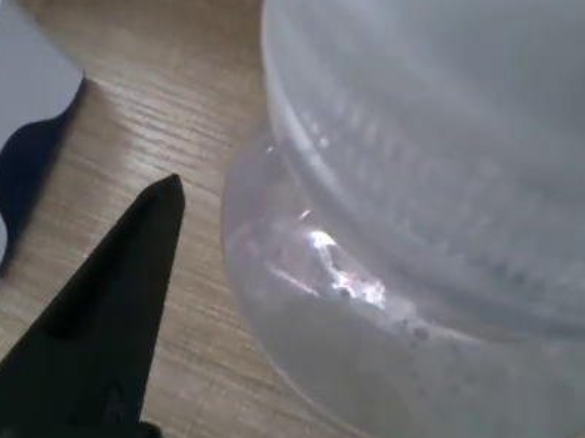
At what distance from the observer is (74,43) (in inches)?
9.31

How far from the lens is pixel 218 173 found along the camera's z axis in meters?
0.222

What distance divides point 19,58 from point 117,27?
71 mm

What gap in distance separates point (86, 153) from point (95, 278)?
155 millimetres

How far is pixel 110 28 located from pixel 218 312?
14.9cm

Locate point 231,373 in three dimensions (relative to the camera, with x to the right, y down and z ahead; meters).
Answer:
(-0.025, 0.065, 0.203)

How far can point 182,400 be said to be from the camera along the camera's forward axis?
0.201 meters

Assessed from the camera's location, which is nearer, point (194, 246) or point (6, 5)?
point (6, 5)

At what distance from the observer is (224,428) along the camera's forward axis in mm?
199

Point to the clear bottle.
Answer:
(490,170)

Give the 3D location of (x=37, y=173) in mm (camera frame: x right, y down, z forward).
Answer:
(-107, -19, 208)

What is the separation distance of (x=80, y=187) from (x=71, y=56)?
6.5 cm

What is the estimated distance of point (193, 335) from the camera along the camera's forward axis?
20.7 cm

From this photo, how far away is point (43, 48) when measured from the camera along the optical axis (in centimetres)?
19.0

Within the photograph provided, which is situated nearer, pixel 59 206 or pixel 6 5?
pixel 6 5

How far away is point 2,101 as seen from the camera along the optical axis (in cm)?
17.7

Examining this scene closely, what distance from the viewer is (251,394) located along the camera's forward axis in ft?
0.660
